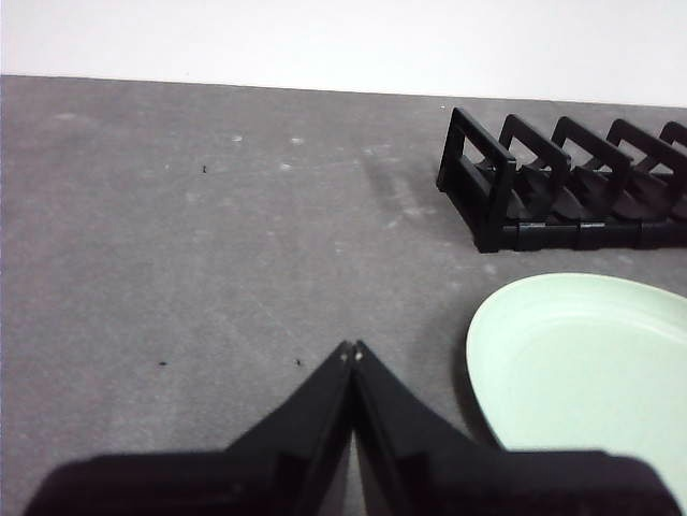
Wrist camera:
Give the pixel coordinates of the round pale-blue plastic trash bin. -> No round pale-blue plastic trash bin in view, so I can't say.
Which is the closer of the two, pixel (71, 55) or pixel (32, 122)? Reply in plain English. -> Comparing pixel (71, 55) and pixel (32, 122), the smaller distance from the camera belongs to pixel (32, 122).
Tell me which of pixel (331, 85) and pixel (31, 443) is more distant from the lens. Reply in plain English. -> Between pixel (331, 85) and pixel (31, 443), the object deeper in the scene is pixel (331, 85).
